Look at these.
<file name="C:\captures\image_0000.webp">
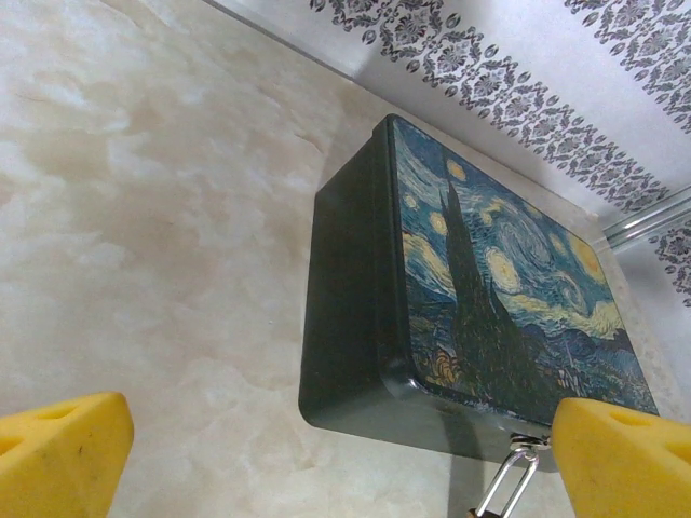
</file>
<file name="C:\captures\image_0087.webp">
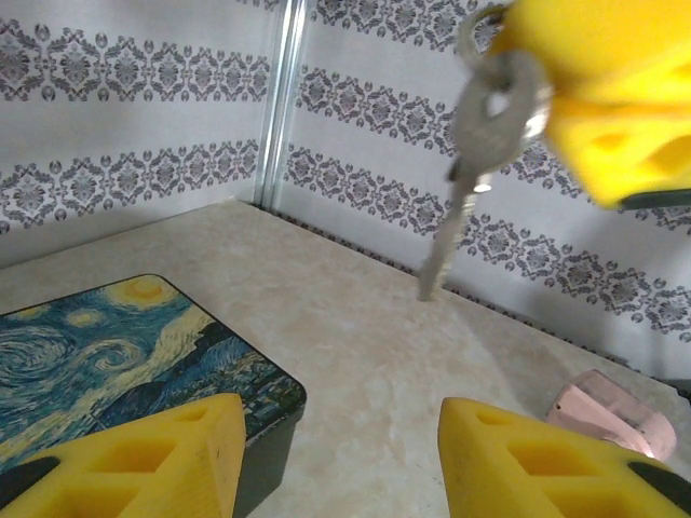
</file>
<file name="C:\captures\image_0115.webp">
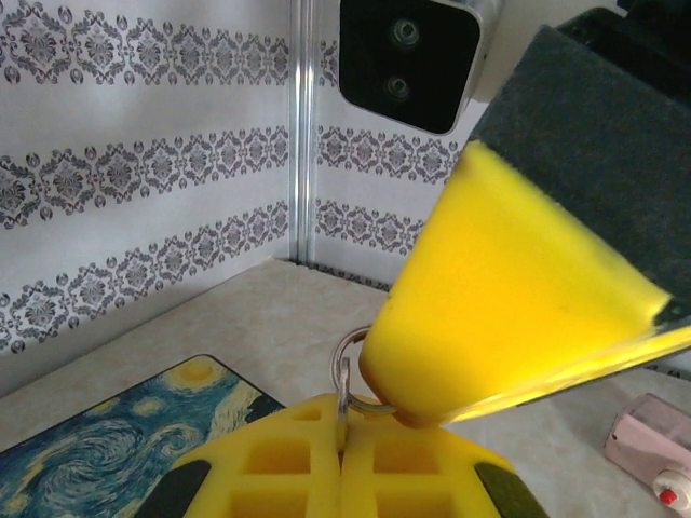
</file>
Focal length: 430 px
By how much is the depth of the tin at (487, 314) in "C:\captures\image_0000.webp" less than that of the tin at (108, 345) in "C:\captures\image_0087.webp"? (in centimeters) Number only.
4.2

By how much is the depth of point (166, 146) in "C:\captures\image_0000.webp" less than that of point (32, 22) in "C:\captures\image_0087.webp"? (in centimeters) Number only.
13.4

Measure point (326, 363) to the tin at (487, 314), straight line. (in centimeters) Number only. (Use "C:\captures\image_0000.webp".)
8.8

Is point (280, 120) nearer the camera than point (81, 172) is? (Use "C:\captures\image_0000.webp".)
nope

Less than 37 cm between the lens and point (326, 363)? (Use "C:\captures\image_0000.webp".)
yep

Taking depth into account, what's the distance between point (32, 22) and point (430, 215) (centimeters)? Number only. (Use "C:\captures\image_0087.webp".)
53.9

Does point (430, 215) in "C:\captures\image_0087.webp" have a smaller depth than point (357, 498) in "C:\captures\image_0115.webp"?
nope

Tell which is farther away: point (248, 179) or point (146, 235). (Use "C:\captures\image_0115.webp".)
point (248, 179)

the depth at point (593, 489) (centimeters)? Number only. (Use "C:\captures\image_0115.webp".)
37.0

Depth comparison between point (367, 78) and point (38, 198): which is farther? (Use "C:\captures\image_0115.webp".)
point (38, 198)

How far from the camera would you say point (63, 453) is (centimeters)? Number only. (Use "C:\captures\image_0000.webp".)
7.2

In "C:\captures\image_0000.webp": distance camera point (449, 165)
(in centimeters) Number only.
27.9

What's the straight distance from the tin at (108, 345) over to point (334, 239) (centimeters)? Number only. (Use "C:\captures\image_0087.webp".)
54.1

